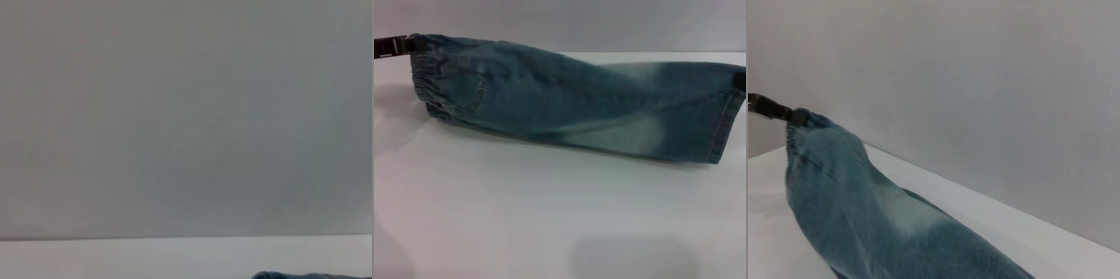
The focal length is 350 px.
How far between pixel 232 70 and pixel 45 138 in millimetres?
166

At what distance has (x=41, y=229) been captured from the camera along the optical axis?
35.4cm

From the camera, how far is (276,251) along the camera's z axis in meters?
0.495

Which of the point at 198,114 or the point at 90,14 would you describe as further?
the point at 198,114

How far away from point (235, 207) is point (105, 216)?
6.18 inches

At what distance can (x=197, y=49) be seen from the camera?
285 mm

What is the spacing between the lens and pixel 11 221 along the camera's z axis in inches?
13.22

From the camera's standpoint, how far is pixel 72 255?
361 millimetres

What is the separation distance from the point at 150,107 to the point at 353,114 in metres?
0.244

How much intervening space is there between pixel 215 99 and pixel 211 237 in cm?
21.3

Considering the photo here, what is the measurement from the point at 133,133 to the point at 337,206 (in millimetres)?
348

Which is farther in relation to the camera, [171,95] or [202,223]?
[202,223]

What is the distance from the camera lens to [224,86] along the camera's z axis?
0.317 m

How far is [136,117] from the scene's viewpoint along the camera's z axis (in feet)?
1.000

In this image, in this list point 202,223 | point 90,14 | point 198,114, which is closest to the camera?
point 90,14

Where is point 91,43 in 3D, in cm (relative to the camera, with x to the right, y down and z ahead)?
(-6.5, -7.0, 25.5)

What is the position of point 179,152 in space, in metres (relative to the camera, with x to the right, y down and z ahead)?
(-0.003, 0.012, 0.346)

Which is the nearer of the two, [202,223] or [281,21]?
[281,21]

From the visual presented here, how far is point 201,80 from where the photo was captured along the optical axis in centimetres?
30.4

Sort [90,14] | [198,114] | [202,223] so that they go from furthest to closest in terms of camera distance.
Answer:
[202,223] > [198,114] > [90,14]

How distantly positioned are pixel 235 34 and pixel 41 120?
6.65 inches

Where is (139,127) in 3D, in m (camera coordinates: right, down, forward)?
(-0.038, -0.011, 0.312)

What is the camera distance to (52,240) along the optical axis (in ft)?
1.209
